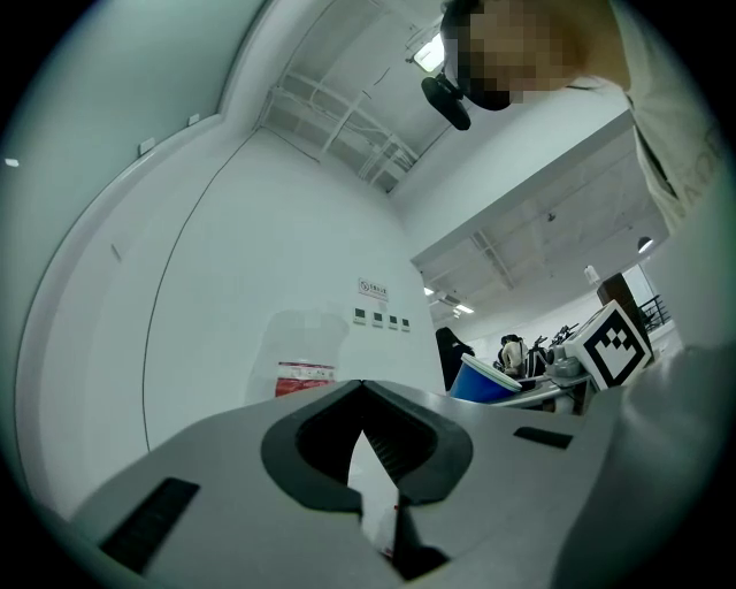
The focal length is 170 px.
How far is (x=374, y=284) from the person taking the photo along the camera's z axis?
1.238 m

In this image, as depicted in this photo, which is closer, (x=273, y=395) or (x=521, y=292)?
(x=273, y=395)

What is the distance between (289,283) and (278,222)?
1.307 feet

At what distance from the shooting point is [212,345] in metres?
0.491

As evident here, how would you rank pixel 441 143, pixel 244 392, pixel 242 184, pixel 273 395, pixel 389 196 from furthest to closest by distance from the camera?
pixel 389 196 → pixel 441 143 → pixel 242 184 → pixel 244 392 → pixel 273 395

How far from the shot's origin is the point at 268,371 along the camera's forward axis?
45.9 centimetres

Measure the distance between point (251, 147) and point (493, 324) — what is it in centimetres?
701.9

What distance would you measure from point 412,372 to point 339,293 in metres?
0.729

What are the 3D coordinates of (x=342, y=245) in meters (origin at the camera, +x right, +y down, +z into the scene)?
(-0.178, -0.339, 1.183)

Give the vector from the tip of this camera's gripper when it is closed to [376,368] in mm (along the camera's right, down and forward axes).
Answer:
(44, 373, 830)

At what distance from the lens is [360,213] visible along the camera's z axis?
5.072 feet

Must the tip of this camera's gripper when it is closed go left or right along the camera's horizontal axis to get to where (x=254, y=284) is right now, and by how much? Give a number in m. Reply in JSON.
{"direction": "left", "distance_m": 0.508}

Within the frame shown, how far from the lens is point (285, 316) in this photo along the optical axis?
534 mm

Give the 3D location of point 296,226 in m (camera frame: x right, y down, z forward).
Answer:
(-0.437, -0.416, 0.980)

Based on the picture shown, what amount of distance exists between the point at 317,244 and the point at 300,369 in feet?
2.597

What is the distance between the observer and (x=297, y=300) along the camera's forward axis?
31.58 inches

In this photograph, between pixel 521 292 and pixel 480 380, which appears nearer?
pixel 480 380

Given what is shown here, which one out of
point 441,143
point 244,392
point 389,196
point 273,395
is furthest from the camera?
point 389,196

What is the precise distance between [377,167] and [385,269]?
1502mm

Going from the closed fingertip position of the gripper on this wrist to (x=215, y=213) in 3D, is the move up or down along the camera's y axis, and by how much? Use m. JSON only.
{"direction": "up", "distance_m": 0.458}

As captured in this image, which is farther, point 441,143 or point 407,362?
point 441,143

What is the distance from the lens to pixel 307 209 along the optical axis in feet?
3.615

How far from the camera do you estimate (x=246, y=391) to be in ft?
1.671

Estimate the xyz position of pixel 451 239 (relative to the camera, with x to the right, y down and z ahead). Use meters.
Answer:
(0.797, -0.515, 1.518)

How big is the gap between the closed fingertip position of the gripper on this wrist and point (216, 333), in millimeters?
706

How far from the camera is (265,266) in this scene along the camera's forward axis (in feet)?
2.483

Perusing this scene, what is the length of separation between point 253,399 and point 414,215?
2107 mm
